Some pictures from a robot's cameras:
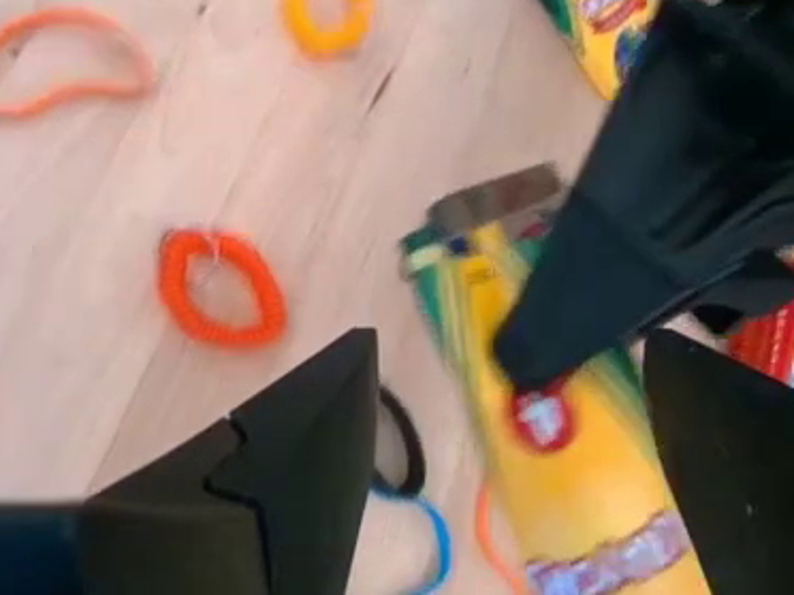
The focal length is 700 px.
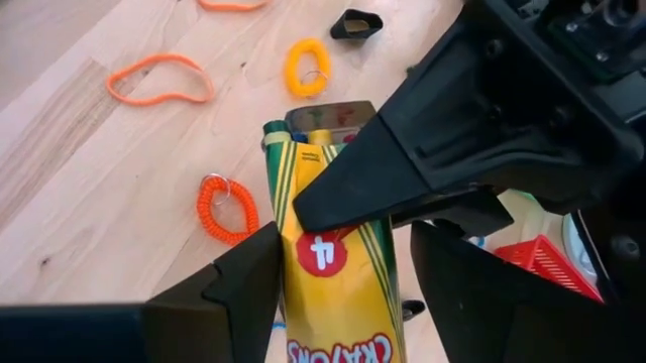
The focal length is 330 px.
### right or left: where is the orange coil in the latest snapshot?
left

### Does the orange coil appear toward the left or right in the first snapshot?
left

